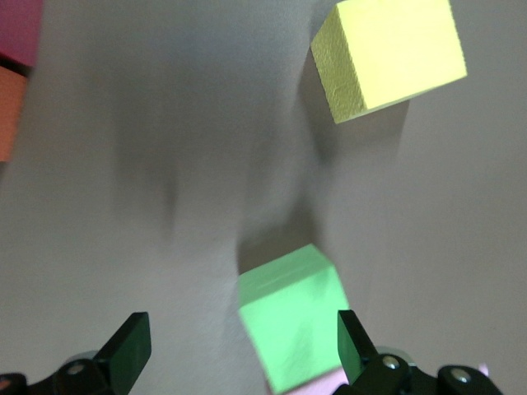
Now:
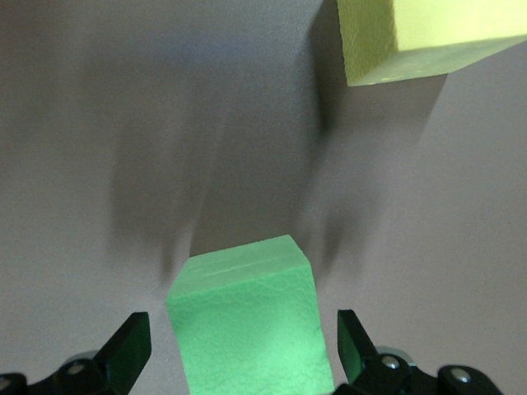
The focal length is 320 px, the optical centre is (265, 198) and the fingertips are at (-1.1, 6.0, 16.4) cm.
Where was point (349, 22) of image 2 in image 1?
[328, 79]
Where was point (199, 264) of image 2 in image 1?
[251, 279]
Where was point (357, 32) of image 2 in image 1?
[335, 88]
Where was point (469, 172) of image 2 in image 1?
[440, 170]
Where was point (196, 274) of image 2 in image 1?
[251, 288]
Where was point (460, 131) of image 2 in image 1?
[427, 140]
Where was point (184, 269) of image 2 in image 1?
[240, 285]
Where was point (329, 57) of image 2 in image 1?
[317, 103]
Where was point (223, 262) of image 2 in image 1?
[268, 274]
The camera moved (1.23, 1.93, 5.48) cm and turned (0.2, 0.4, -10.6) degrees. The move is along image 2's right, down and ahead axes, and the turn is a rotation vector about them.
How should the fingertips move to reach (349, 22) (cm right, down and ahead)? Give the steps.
In image 1: (328, 79)
Lens distortion: small
Corrected for the turn = (328, 79) rotated by (-0.2, -0.4, 10.6) degrees = (346, 94)
Parallax in y = 94 - 22 = 72 px
Pixels from centre = 94 - 198 = -104 px
Depth = (focal length * move down - pixels from centre * move ahead) / parallax = (320 * 1.93 - (-104) * 5.48) / 72 = (617.6 - (-569.92)) / 72 = 1187.52 / 72 = 16.5 cm
Right of the camera = (x - centre x) * depth / focal length = (349 - 265) * 16.5 / 320 = 4.3 cm
Down from the camera = (y - centre y) * depth / focal length = (22 - 198) * 16.5 / 320 = -9.1 cm
Offset = (right, down, depth) - fingertips = (4.3, -9.1, 16.5) - (-1.1, 6.0, 16.4) = (5.4, -15.1, 0.1) cm
If I closed now, would that point be between the fingertips? no
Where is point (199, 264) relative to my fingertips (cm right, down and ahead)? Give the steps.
In image 1: (251, 279)
Lens distortion: small
Corrected for the turn = (251, 279) rotated by (-0.2, -0.4, 10.6) degrees = (234, 276)
Parallax in x = 234 - 199 = 35 px
Pixels from centre = 234 - 265 = -31 px
Depth = (focal length * move right - pixels from centre * move ahead) / parallax = (320 * 1.23 - (-31) * 5.48) / 35 = (393.6 - (-169.88)) / 35 = 563.48 / 35 = 16.1 cm
Right of the camera = (x - centre x) * depth / focal length = (199 - 265) * 16.1 / 320 = -3.3 cm
Down from the camera = (y - centre y) * depth / focal length = (264 - 198) * 16.1 / 320 = 3.3 cm
Offset = (right, down, depth) - fingertips = (-3.3, 3.3, 16.1) - (-1.1, 6.0, 16.4) = (-2.2, -2.7, -0.3) cm
If I closed now, would that point be between the fingertips? no
